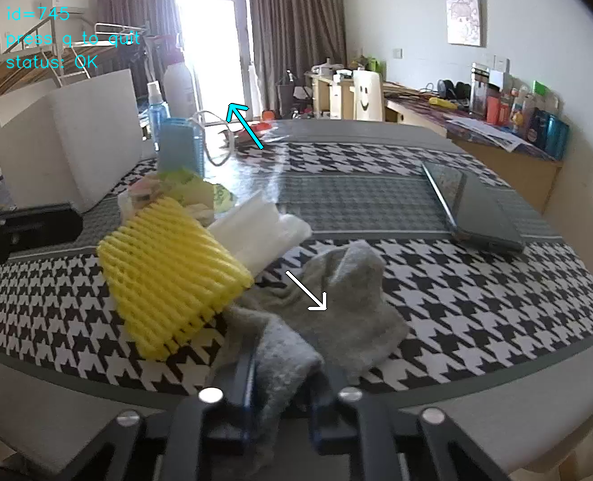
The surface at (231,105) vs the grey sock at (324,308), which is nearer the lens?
the grey sock at (324,308)
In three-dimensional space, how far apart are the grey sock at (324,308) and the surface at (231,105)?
approx. 401.7 centimetres
